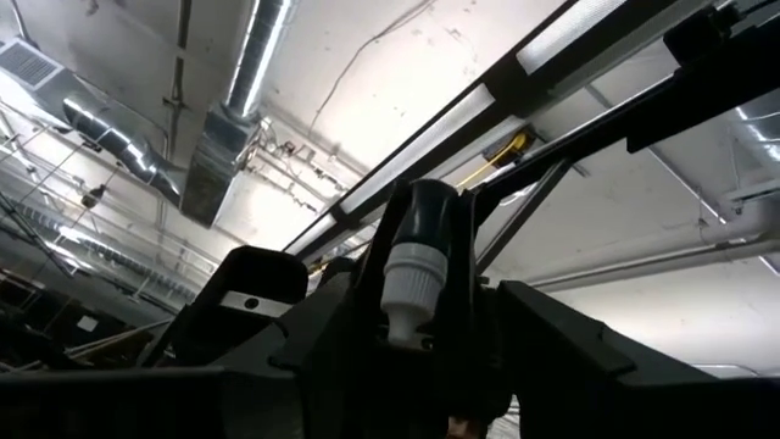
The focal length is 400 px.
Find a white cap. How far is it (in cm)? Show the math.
Location: (416, 268)
Opposite edges: (385, 286), (435, 303)
Size in the image = sqrt((435 - 385)**2 + (303 - 286)**2) = 53 px
Real size ~ 1.3 cm
Distance from the camera = focal length * real size / size in the image = 400 * 1.3 / 53 = 9.8 cm
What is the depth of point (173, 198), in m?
4.072
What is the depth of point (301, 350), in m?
0.064
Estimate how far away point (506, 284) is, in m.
0.098
